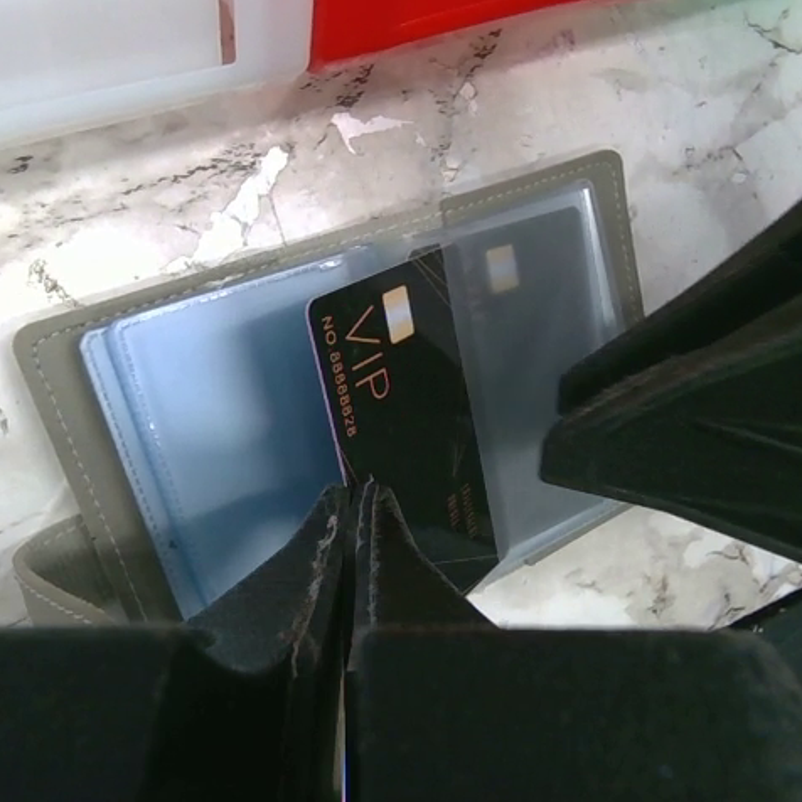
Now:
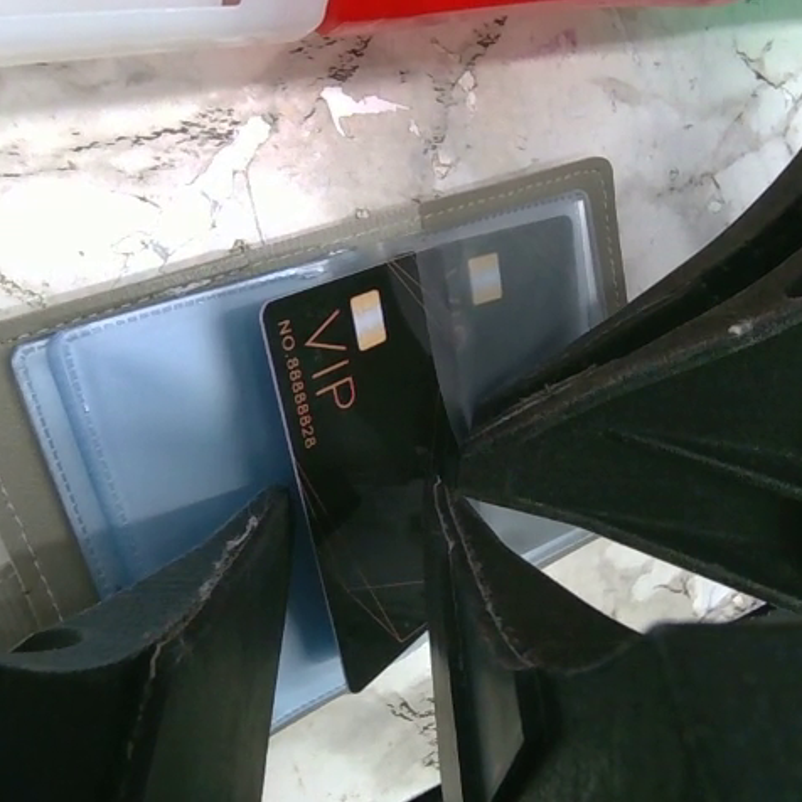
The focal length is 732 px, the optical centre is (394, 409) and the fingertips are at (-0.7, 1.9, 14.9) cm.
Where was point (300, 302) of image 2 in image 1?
[340, 299]
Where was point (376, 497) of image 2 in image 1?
[418, 481]
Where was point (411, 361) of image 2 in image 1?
[438, 352]
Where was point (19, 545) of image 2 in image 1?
[103, 533]
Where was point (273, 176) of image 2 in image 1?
[294, 196]
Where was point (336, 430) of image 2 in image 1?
[374, 419]
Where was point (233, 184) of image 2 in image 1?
[259, 207]
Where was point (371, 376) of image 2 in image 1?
[402, 367]
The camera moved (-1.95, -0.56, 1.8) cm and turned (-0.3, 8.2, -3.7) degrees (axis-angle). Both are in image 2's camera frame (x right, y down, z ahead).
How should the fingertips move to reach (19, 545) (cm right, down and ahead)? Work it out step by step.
Match in image 1: (103, 533)
Lens distortion: small
Without the rotation = (103, 533) rotated by (0.3, -8.2, 3.7) degrees = (-34, 514)
Disparity in x = -34 - 19 = -53 px
Pixels from centre = -34 - 394 = -428 px
Depth = (focal length * move right - pixels from centre * move ahead) / disparity = (732 * (-1.95) - (-428) * 1.8) / (-53) = (-1427.4 - (-770.4)) / (-53) = -657 / (-53) = 12.4 cm
Right of the camera = (x - centre x) * depth / focal length = (19 - 394) * 12.4 / 732 = -6.4 cm
Down from the camera = (y - centre y) * depth / focal length = (545 - 409) * 12.4 / 732 = 2.3 cm
From the fingertips = (right, down, depth) - fingertips = (-6.4, 2.3, 12.4) - (-0.7, 1.9, 14.9) = (-5.7, 0.4, -2.5) cm
Between the fingers? no
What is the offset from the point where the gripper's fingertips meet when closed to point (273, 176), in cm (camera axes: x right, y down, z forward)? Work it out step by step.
Match in image 1: (294, 196)
Lens distortion: small
Without the rotation = (294, 196) rotated by (0.3, -8.2, 3.7) degrees = (199, 176)
Disparity in x = 199 - 273 = -74 px
Pixels from centre = 199 - 394 = -195 px
Depth = (focal length * move right - pixels from centre * move ahead) / disparity = (732 * (-1.95) - (-195) * 1.8) / (-74) = (-1427.4 - (-351)) / (-74) = -1076.4 / (-74) = 14.5 cm
Right of the camera = (x - centre x) * depth / focal length = (273 - 394) * 14.5 / 732 = -2.4 cm
Down from the camera = (y - centre y) * depth / focal length = (176 - 409) * 14.5 / 732 = -4.6 cm
From the fingertips = (right, down, depth) - fingertips = (-2.4, -4.6, 14.5) - (-0.7, 1.9, 14.9) = (-1.7, -6.5, -0.4) cm
Between the fingers? no
